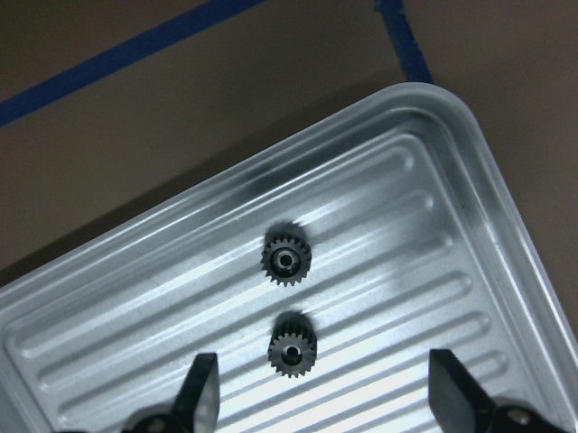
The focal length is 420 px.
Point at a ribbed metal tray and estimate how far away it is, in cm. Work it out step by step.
Position in the image: (424, 171)
Edge pixels: (58, 257), (539, 257)
Apparent span = 539 - 58 = 481 px
Physical span ≈ 20.5 cm
Distance = focal length * physical span / apparent span = 420 * 20.5 / 481 = 17.9 cm
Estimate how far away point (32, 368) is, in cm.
20.4
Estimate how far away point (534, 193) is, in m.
0.180
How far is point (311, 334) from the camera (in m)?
0.189
